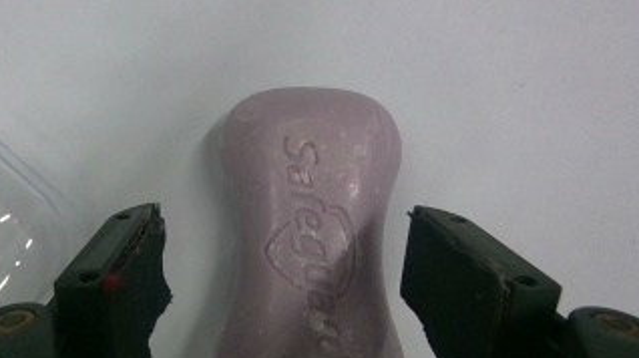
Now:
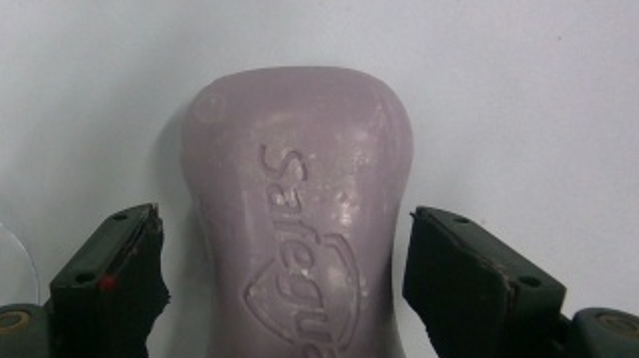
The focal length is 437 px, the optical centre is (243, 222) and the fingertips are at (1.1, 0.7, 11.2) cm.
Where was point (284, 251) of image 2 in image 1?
[298, 217]
